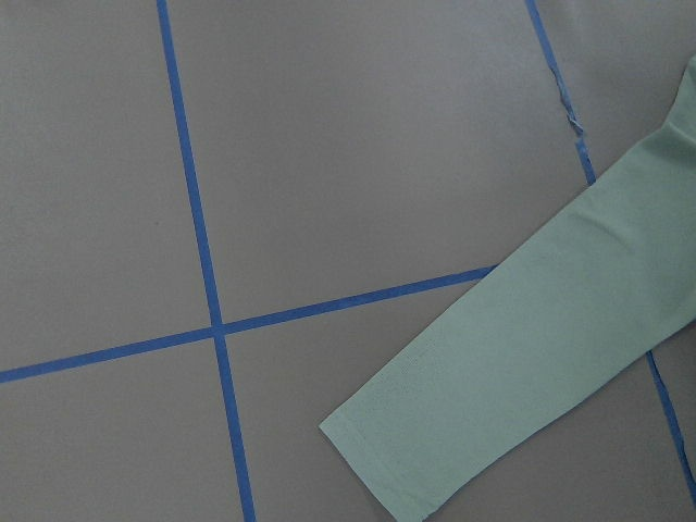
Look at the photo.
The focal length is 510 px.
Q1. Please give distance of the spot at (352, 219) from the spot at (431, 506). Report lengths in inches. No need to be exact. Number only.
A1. 10

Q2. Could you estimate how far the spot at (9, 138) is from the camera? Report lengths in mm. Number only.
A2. 464

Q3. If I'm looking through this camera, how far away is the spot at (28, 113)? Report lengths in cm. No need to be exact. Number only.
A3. 47

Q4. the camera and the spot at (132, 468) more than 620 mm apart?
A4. No.

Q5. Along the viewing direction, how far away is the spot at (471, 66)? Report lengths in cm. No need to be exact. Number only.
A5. 53

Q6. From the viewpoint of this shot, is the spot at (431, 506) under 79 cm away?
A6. Yes.

